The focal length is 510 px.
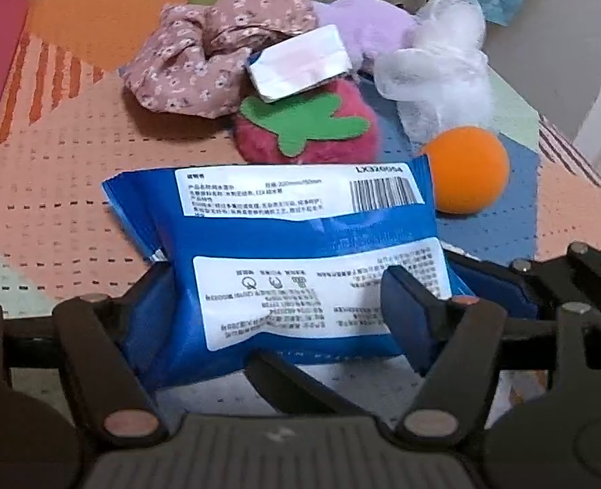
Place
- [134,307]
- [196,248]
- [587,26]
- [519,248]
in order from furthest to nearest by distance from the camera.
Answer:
[587,26] → [519,248] → [196,248] → [134,307]

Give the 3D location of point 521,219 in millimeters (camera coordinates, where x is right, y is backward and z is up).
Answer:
(115, -249, 10)

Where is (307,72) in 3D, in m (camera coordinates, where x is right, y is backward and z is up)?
(0.003, -0.206, 0.072)

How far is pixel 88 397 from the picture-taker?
0.068 metres

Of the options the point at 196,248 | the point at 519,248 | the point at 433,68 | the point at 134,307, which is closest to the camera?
the point at 134,307

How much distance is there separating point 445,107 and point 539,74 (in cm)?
70.4

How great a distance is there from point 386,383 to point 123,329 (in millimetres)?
98

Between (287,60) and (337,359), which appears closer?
(337,359)

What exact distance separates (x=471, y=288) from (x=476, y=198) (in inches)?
2.30

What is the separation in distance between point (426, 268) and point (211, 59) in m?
0.141

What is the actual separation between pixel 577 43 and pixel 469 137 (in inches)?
26.97

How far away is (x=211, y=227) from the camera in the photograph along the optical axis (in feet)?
0.521

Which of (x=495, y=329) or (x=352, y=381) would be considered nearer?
(x=495, y=329)

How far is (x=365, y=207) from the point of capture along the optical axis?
0.180 metres

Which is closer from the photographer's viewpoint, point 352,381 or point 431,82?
point 352,381

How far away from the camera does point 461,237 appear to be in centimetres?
22.9

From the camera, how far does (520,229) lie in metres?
0.243

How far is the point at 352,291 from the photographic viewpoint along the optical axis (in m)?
0.165

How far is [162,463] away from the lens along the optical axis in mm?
57

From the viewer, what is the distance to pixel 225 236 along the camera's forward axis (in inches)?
6.25

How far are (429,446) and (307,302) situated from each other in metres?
0.099

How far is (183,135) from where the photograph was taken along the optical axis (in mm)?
238

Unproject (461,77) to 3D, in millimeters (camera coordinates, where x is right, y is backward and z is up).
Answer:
(88, -256, 88)
